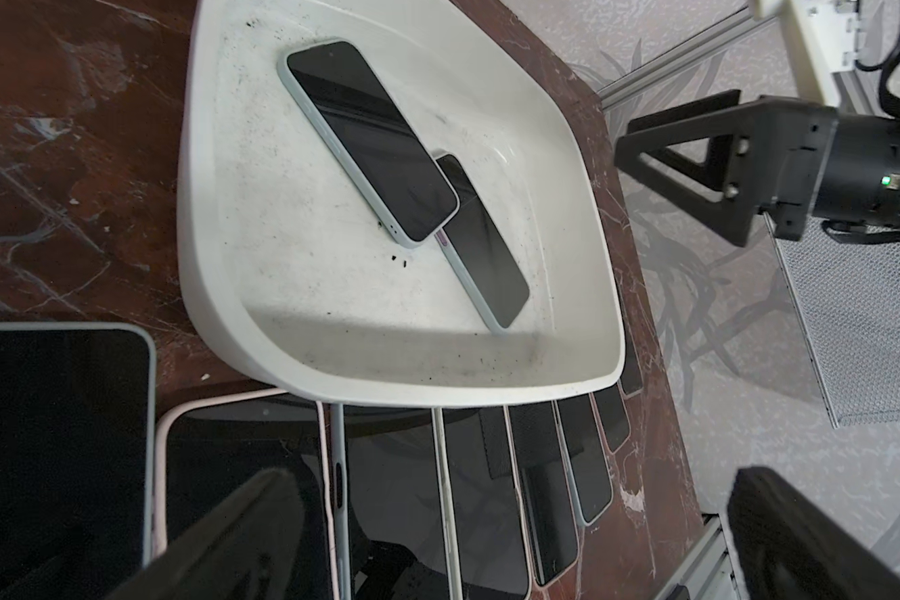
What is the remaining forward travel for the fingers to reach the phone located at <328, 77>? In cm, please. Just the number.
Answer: 26.5
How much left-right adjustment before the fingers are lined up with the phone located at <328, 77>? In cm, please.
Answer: 12.7 left
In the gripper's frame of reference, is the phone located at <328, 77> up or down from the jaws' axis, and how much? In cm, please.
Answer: 3.7 up
